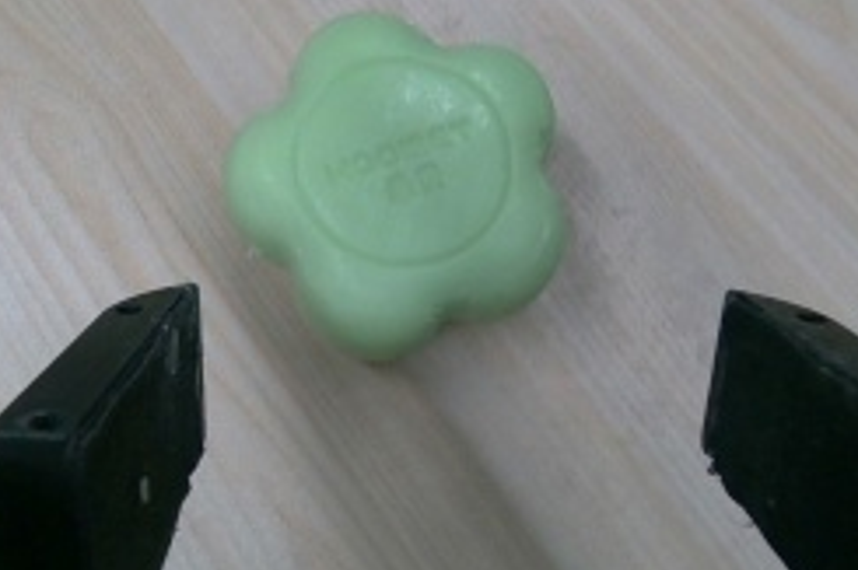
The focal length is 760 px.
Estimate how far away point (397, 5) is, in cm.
17.9
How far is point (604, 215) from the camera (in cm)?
17.2
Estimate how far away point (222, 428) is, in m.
0.161
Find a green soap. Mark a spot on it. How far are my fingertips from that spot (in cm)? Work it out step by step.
Where the fingertips would meet: pixel (440, 320), depth ≈ 11.2 cm
Green soap: pixel (390, 190), depth ≈ 13.4 cm
Forward = object depth - fingertip depth = 13.4 - 11.2 = 2.2 cm
Right of the fingertips ≈ -0.7 cm
Down from the fingertips ≈ -2.1 cm
Straight-line distance = √(forward² + right² + down²) = √(2.2² + (-0.7)² + (-2.1)²) = 3.1 cm
